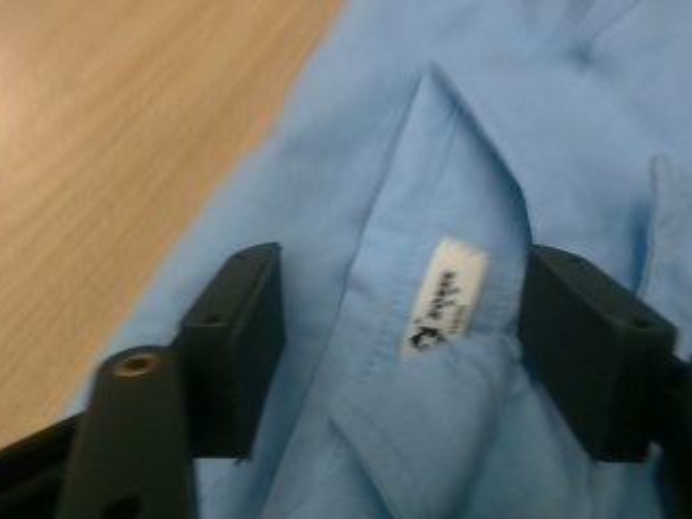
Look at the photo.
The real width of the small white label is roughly 1.3 cm.
